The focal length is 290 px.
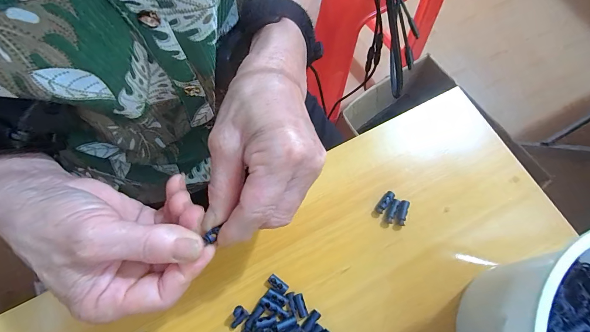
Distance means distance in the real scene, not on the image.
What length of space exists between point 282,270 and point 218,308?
0.062 m

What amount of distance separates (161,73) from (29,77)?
3.16 inches

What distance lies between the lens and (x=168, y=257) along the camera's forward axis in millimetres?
170

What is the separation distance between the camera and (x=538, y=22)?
992 millimetres

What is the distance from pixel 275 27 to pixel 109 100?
0.130 metres

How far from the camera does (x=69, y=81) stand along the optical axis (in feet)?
0.595

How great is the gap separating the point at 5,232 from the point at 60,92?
8.6cm

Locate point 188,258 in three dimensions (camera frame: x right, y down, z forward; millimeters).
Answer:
(-63, 55, 172)

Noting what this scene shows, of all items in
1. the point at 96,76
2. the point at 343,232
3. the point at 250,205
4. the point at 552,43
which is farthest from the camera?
the point at 552,43

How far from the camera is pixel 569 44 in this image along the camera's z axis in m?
0.938

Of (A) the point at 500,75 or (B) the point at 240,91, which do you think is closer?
(B) the point at 240,91

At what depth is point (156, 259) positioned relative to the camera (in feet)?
0.553

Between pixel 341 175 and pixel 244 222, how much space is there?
13.9cm

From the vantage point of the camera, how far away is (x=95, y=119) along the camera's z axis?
0.239 m

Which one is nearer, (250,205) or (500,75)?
(250,205)

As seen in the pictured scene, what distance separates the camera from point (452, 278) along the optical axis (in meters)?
0.263

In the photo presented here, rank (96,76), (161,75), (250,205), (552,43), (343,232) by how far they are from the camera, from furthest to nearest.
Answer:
(552,43) > (343,232) > (161,75) > (96,76) > (250,205)

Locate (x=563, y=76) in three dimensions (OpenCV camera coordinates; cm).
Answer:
(87.3, -29.0, 94.8)

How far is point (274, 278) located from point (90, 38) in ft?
0.710

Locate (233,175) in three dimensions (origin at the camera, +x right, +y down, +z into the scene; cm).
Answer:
(-3.8, 0.6, 17.8)

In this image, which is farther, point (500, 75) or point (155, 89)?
point (500, 75)

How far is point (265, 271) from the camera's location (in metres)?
0.256

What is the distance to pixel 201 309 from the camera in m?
0.249
